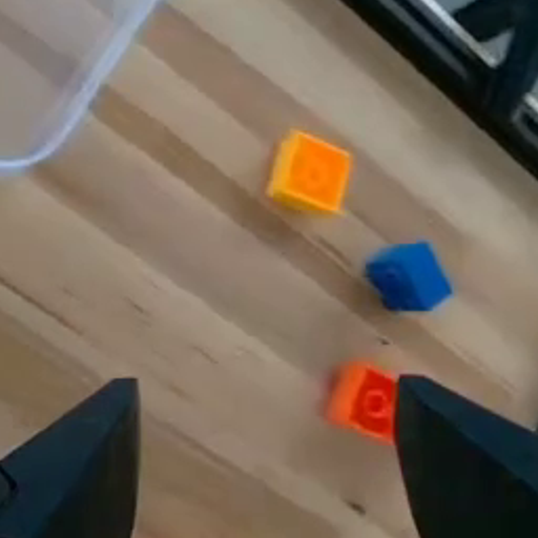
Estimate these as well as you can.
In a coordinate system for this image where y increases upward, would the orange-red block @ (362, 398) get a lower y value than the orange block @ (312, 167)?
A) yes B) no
A)
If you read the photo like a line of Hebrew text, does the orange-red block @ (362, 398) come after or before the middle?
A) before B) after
A)
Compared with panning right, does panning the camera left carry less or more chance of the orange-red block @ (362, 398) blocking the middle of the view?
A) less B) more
A)
